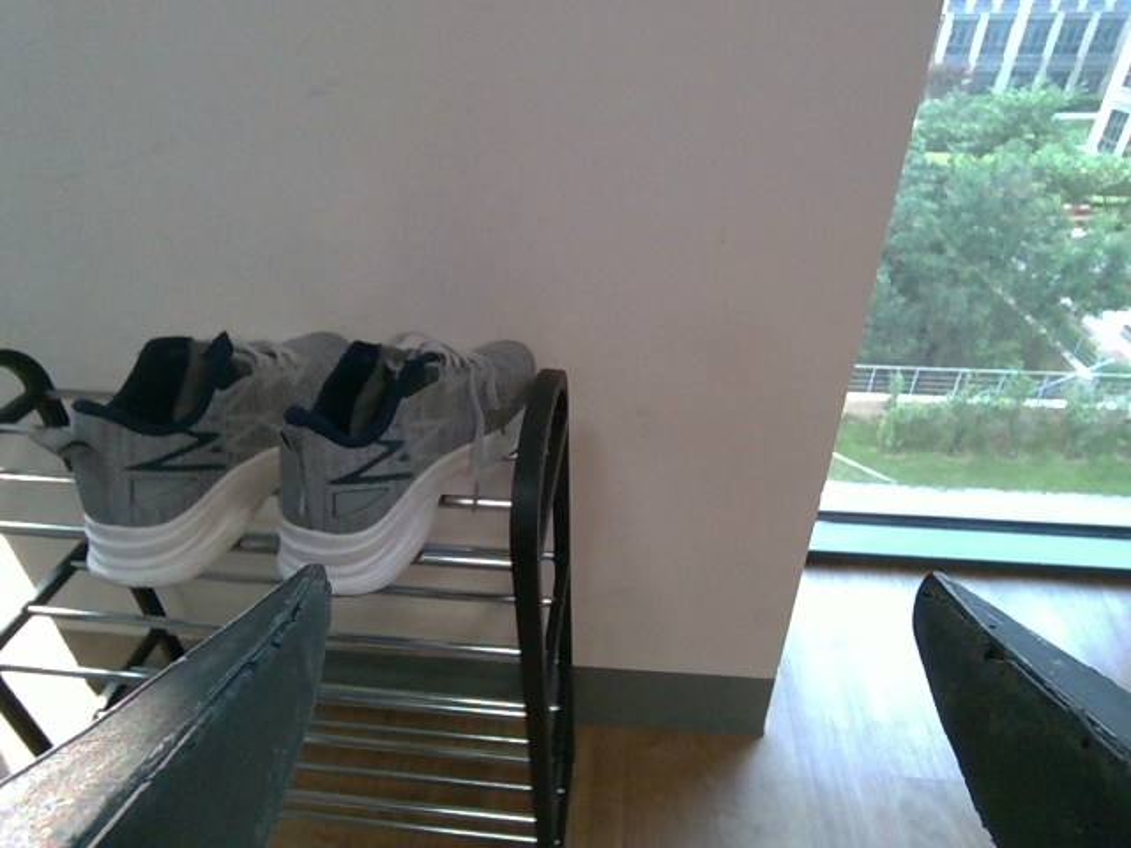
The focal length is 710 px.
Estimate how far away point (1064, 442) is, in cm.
107.3
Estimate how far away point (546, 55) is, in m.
0.472
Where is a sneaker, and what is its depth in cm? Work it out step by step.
Location: (402, 419)
Opposite edges: (279, 564), (471, 352)
Size in pixels = √((471 - 279)² + (564 - 352)²) = 286 px
Real size ≈ 18.1 cm
Distance from the camera = focal length × real size / size in pixels = 710 × 18.1 / 286 = 44.9 cm
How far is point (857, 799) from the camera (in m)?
0.846
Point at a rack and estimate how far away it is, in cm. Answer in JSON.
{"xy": [465, 749], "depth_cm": 88.0}
